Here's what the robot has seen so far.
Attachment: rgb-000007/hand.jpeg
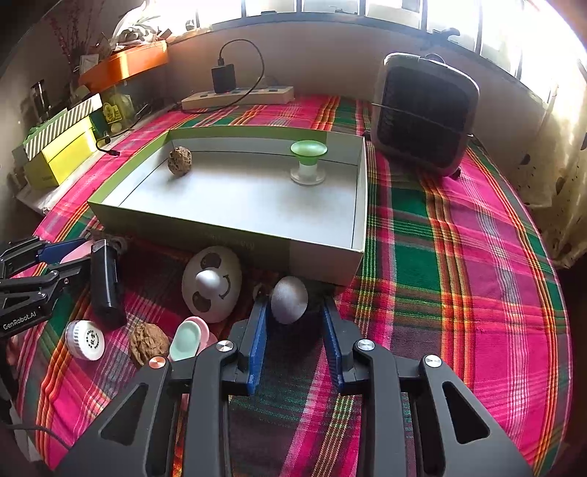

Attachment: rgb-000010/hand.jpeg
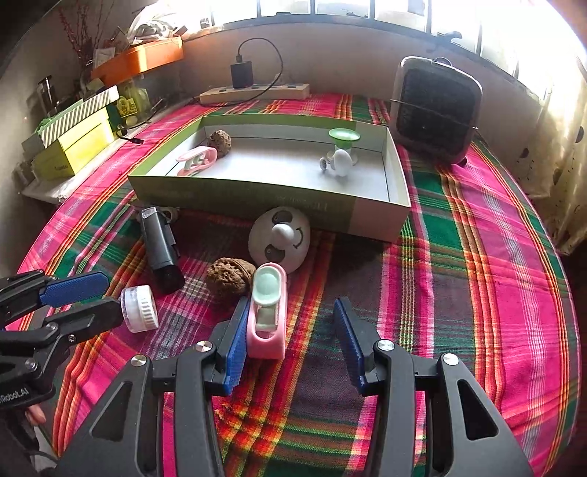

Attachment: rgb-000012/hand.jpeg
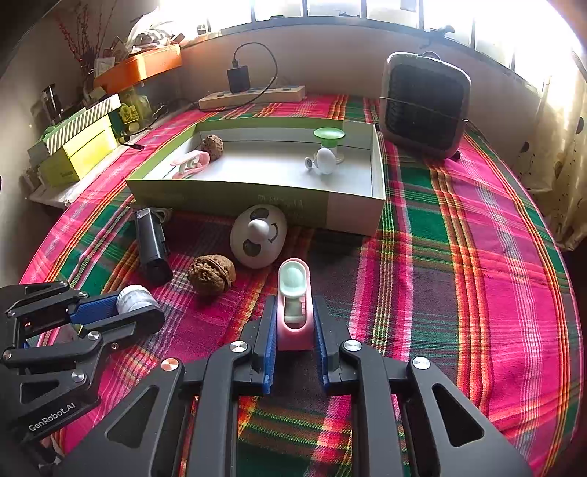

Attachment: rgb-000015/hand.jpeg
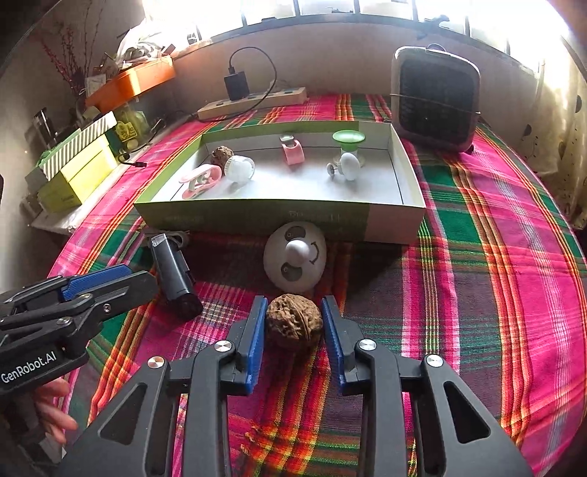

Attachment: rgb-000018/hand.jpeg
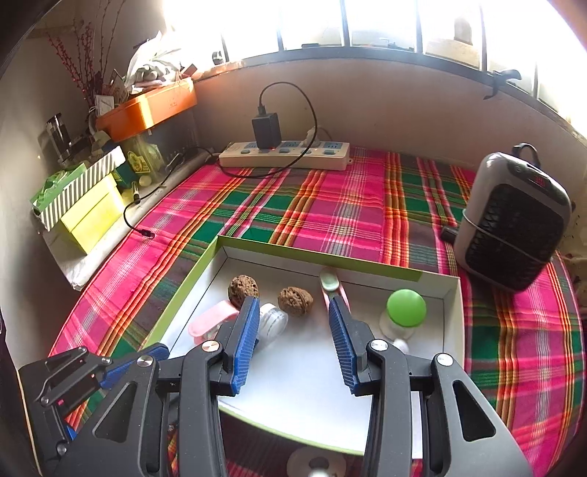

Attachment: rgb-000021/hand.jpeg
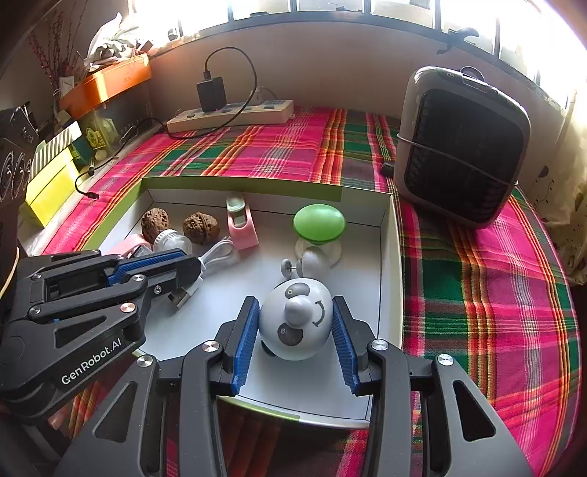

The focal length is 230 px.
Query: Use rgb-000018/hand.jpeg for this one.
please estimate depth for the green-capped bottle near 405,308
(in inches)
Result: 6.0
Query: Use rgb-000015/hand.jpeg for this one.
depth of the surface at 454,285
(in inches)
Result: 4.8
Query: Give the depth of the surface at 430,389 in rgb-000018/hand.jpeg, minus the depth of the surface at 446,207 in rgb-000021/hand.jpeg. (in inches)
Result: -4.1
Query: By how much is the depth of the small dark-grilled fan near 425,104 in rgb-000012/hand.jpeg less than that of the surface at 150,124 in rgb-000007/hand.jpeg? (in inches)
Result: 7.5
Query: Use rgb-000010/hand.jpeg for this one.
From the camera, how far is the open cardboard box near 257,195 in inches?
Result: 6.0
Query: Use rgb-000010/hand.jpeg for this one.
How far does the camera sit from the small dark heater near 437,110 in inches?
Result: 7.7
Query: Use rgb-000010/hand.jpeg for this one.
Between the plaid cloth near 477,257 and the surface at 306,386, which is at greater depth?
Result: plaid cloth near 477,257
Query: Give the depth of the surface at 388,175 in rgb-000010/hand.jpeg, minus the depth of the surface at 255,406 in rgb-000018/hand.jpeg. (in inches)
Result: 2.3
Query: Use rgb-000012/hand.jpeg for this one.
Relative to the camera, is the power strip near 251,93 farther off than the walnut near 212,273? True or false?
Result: True
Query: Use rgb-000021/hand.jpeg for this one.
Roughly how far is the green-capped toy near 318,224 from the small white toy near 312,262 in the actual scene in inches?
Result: 1.0
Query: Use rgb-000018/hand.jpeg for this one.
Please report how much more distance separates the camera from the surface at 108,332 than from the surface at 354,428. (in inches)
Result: 2.9
